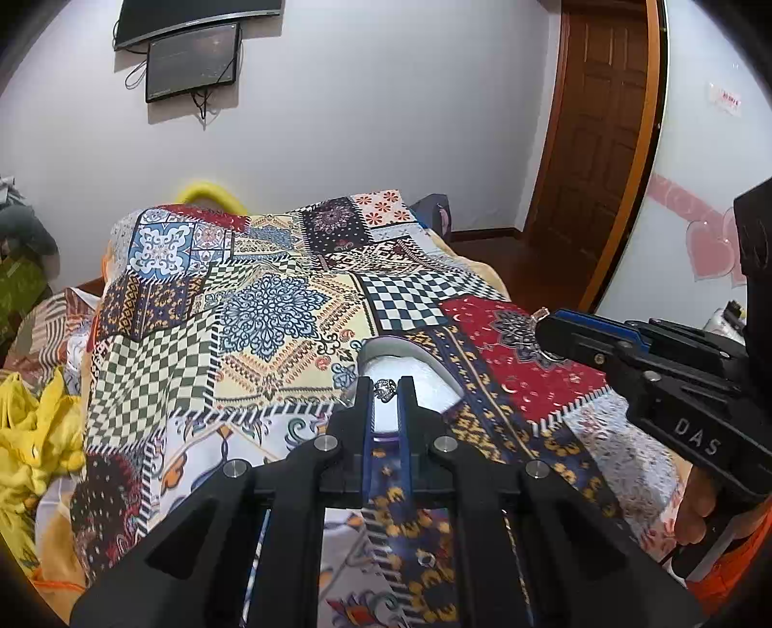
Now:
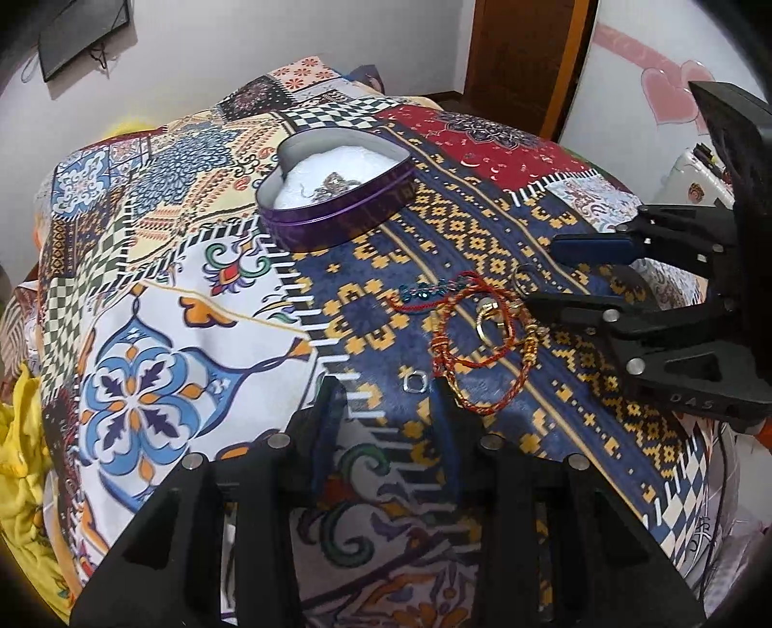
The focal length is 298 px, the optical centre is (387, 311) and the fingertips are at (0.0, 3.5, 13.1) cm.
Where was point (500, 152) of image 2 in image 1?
[536, 375]
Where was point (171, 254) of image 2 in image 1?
[257, 411]
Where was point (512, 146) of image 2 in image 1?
[548, 367]
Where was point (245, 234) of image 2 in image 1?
[322, 416]
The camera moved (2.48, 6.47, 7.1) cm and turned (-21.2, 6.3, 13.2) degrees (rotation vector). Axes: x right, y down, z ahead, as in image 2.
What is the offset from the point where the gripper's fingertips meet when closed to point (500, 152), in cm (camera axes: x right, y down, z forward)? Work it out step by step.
Same point in image 1: (536, 375)
Lens distortion: too large to triangulate
Depth ≈ 21.6 cm
Right of the camera ≈ 9.7 cm
Down from the camera ≈ -13.6 cm
Offset = (right, down, depth) − fingertips = (9.7, -13.6, 21.6) − (0.0, 3.5, 13.1) = (9.7, -17.1, 8.5) cm
Between the fingers? no
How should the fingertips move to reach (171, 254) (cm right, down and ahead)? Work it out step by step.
Same point in image 1: (257, 411)
Lens distortion: too large to triangulate
Depth ≈ 15.9 cm
Right of the camera ≈ -14.5 cm
Down from the camera ≈ -3.8 cm
Offset = (right, down, depth) − fingertips = (-14.5, -3.8, 15.9) − (0.0, 3.5, 13.1) = (-14.5, -7.3, 2.8) cm
Between the fingers? no
